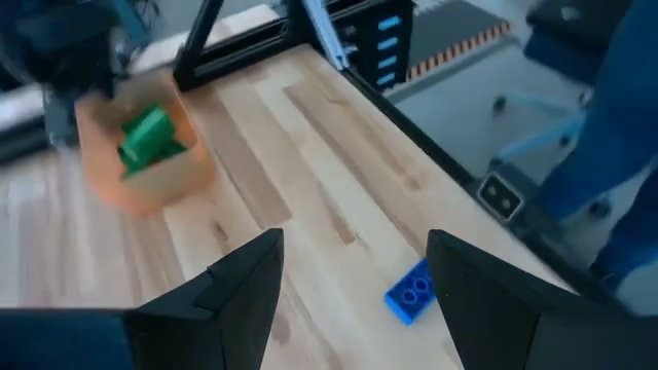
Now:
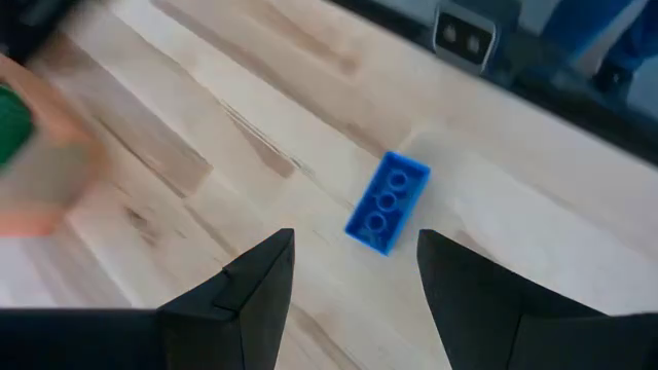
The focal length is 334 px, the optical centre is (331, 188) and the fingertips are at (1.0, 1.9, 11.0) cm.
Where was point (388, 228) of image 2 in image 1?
[417, 304]
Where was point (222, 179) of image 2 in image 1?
[297, 227]
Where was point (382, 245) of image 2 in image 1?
[410, 314]
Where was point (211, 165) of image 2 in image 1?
[291, 215]
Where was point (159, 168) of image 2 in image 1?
[251, 202]
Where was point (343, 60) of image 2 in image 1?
[411, 180]
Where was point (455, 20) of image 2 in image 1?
[499, 183]
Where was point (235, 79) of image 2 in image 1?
[329, 163]
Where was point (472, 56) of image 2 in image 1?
[503, 210]
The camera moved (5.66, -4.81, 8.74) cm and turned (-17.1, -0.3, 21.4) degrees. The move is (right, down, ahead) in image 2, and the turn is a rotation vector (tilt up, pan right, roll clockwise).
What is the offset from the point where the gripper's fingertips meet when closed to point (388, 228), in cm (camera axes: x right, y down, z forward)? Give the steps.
In image 1: (417, 304)
Lens distortion: small
With the camera's turn undone = (417, 304) rotated by (17.1, 0.3, -21.4) degrees = (432, 165)
Disparity in y = 165 - 228 = -63 px
Pixels from centre = 165 - 188 = -23 px
Depth = (focal length * move down - pixels from centre * move ahead) / disparity = (334 * (-4.81) - (-23) * 8.74) / (-63) = (-1606.54 - (-201.02)) / (-63) = -1405.52 / (-63) = 22.3 cm
Right of the camera = (x - centre x) * depth / focal length = (388 - 331) * 22.3 / 334 = 3.8 cm
Down from the camera = (y - centre y) * depth / focal length = (228 - 188) * 22.3 / 334 = 2.7 cm
From the fingertips = (right, down, depth) - fingertips = (3.8, 2.7, 22.3) - (1.0, 1.9, 11.0) = (2.8, 0.8, 11.3) cm
Between the fingers? no
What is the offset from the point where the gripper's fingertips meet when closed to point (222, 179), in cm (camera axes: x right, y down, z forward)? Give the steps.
In image 1: (297, 227)
Lens distortion: small
With the camera's turn undone = (297, 227) rotated by (17.1, 0.3, -21.4) degrees = (297, 138)
Disparity in x = 297 - 222 = 75 px
Pixels from centre = 297 - 331 = -34 px
Depth = (focal length * move right - pixels from centre * move ahead) / disparity = (334 * 5.66 - (-34) * 8.74) / 75 = (1890.44 - (-297.16)) / 75 = 2187.6 / 75 = 29.2 cm
Right of the camera = (x - centre x) * depth / focal length = (222 - 331) * 29.2 / 334 = -9.5 cm
Down from the camera = (y - centre y) * depth / focal length = (179 - 188) * 29.2 / 334 = -0.8 cm
From the fingertips = (right, down, depth) - fingertips = (-9.5, -0.8, 29.2) - (1.0, 1.9, 11.0) = (-10.5, -2.7, 18.2) cm
Between the fingers? no
